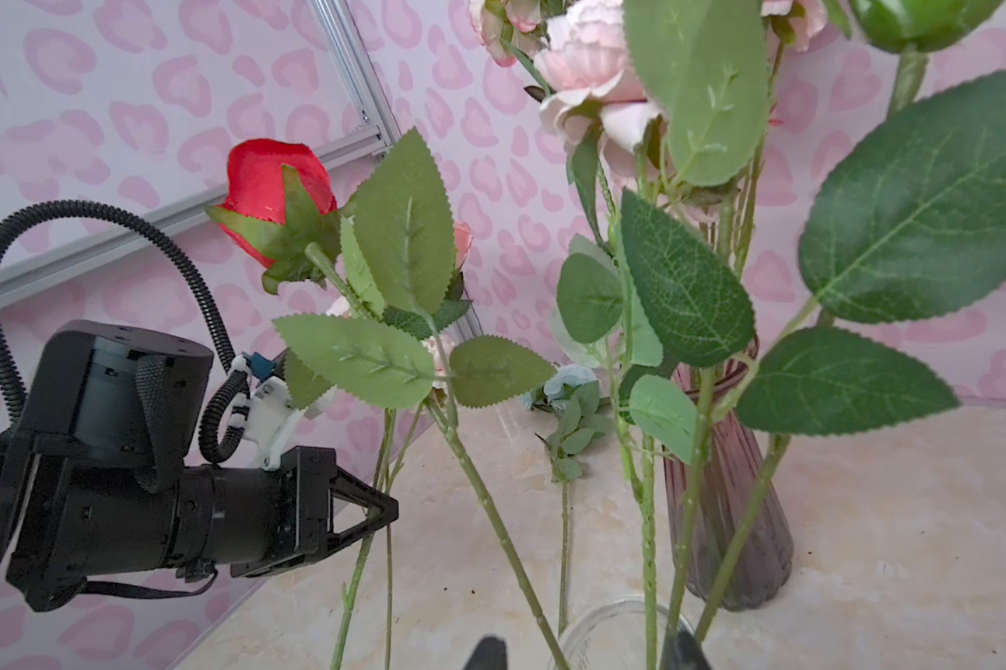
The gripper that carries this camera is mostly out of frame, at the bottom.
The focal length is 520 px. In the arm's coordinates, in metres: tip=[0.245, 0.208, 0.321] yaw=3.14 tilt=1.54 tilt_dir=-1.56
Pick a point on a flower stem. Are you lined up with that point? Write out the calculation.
Flower stem: at (915, 60)
Where the gripper would land if it went straight down: below the image
Error right in the image: about 0.115 m
Error up in the image: about 0.101 m
Image right, in the arm's axes = (cos(yaw), sin(yaw)) = (cos(3.14), sin(3.14)) = (-1.000, 0.002)
Image up, in the arm's axes = (-sin(yaw), cos(yaw)) = (-0.002, -1.000)
Move = error right * image right + error up * image up = 0.115 * (-1.000, 0.002) + 0.101 * (-0.002, -1.000) = (-0.115, -0.101) m
New position = tip + move = (0.245, 0.208) + (-0.115, -0.101) = (0.130, 0.107) m
Length of the move = sqrt((-0.115)^2 + (-0.101)^2) = 0.153 m
Lined up (within 0.02 m)? 0.153 >= 0.02, so no
